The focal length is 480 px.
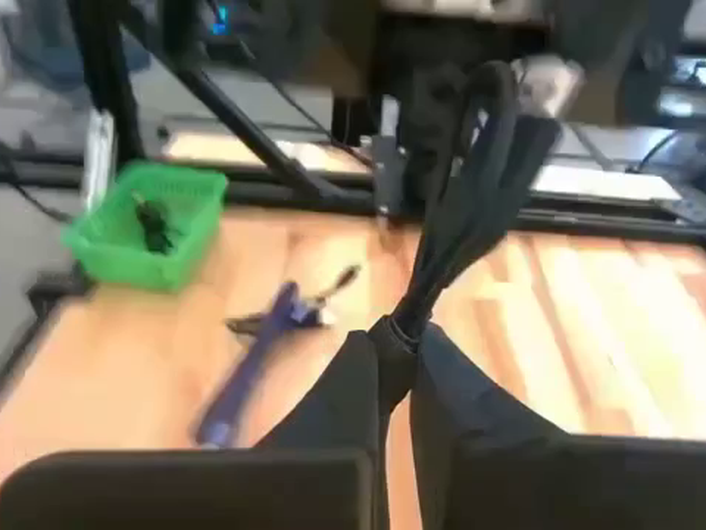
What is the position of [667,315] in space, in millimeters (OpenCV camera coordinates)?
(334, 54, 513)

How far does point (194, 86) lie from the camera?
50.2cm

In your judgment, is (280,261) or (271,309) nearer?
(271,309)

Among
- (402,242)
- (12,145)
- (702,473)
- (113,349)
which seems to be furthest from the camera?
(12,145)

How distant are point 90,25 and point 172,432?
39.1cm

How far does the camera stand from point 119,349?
0.406 meters

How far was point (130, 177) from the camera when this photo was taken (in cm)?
51.6

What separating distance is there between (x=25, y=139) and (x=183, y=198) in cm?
233.6

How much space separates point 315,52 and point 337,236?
434 millimetres

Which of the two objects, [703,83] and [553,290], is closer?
[703,83]

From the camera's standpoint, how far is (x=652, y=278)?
22.08 inches

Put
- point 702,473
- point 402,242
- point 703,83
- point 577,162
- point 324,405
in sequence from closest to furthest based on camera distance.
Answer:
point 702,473
point 324,405
point 703,83
point 402,242
point 577,162

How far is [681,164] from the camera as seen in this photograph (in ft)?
6.598

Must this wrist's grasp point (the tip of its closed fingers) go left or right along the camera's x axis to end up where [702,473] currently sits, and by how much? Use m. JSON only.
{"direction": "right", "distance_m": 0.019}

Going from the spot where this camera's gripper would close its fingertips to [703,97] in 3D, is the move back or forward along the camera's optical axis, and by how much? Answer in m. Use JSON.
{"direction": "forward", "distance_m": 0.022}

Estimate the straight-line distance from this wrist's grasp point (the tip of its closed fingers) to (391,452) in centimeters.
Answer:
28.3

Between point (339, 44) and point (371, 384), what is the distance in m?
0.097

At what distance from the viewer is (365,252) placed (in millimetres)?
546

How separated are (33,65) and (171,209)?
2130 mm

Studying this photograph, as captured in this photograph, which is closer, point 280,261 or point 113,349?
point 113,349

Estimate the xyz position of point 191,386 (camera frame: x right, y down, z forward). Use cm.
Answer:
(-13.2, 10.0, 38.6)

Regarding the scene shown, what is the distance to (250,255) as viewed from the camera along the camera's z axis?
52.1cm

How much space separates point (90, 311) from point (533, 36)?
435 mm

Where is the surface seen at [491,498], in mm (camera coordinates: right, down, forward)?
(16, 26, 54)

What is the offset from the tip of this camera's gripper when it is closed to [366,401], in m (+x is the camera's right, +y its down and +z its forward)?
(-0.005, 0.001, -0.039)

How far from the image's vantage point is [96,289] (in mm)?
458

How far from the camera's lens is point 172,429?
35.4cm
